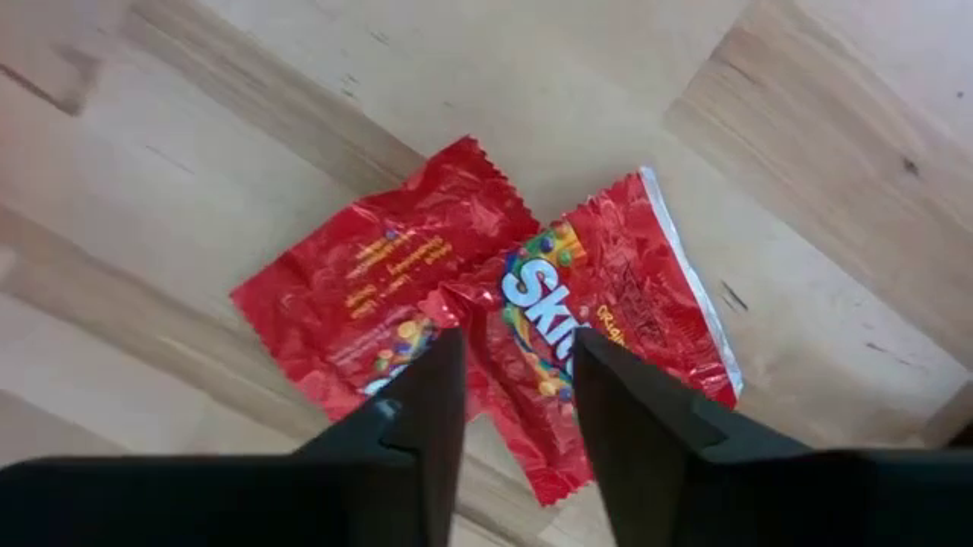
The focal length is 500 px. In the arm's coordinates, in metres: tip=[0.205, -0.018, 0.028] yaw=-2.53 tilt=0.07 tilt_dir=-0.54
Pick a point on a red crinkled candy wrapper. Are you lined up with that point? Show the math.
Red crinkled candy wrapper: pixel (599, 274)
Going straight down, the gripper lands at: (527, 305)
Offset right in the picture ≈ 0.020 m
Offset up in the picture ≈ 0.008 m
Picture right, in the arm's axes = (cos(yaw), sin(yaw)) = (cos(-2.53), sin(-2.53)) = (-0.819, -0.574)
Picture up, in the arm's axes = (-sin(yaw), cos(yaw)) = (0.574, -0.819)
Move = offset right × picture right + offset up × picture up = 0.020 × (-0.819, -0.574) + 0.008 × (0.574, -0.819) = (-0.012, -0.018) m
New position = tip + move = (0.205, -0.018) + (-0.012, -0.018) = (0.193, -0.036) m
Distance to move = √((-0.012)² + (-0.018)²) = 0.022 m
Lined up (within 0.02 m)? 0.022 ≥ 0.02, so no
